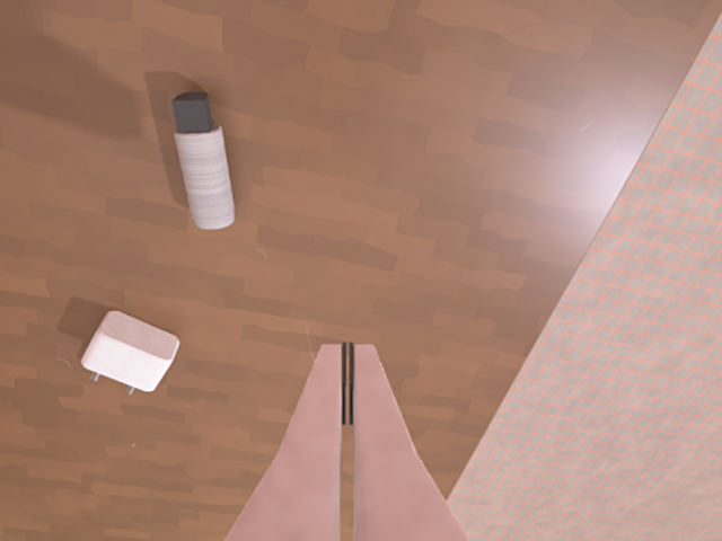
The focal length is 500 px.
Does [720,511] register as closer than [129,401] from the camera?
No

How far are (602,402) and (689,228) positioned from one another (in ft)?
1.94

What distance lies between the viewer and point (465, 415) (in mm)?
315

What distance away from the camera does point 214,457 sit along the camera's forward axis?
0.33 metres

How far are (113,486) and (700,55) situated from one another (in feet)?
3.89

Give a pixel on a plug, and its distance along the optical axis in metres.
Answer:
[203, 161], 0.201 metres

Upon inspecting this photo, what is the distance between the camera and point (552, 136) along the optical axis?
0.22 m

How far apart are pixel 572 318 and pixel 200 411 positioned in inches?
47.72

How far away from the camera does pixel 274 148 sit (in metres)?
0.22

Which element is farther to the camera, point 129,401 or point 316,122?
point 129,401

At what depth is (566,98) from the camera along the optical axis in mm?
211

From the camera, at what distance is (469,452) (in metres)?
0.34

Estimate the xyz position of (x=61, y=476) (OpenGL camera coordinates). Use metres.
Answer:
(-0.195, -0.134, -0.328)

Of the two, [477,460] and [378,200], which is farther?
[477,460]

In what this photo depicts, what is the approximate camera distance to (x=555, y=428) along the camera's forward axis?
5.123 ft

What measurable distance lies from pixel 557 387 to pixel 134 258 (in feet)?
4.72

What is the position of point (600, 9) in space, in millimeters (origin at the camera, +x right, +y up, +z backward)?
(92, 100, -193)

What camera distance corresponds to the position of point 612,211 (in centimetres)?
115.4
